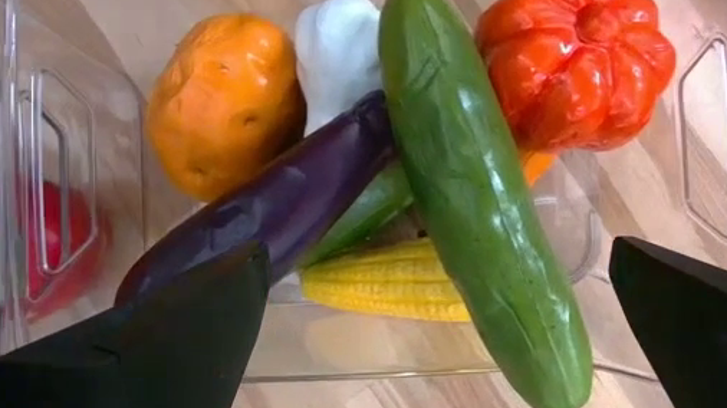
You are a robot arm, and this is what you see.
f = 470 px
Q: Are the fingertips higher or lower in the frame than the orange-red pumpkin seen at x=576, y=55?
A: Lower.
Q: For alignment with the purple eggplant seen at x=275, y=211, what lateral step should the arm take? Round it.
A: 6 centimetres to the left.
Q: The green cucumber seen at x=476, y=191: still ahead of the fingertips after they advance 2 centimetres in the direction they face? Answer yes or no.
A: Yes.
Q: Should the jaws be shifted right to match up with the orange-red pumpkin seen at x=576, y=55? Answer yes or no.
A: Yes.
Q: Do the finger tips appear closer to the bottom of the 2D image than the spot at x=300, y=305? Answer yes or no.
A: No.
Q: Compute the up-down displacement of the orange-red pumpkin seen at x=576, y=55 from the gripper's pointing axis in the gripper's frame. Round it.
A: 4 centimetres up.
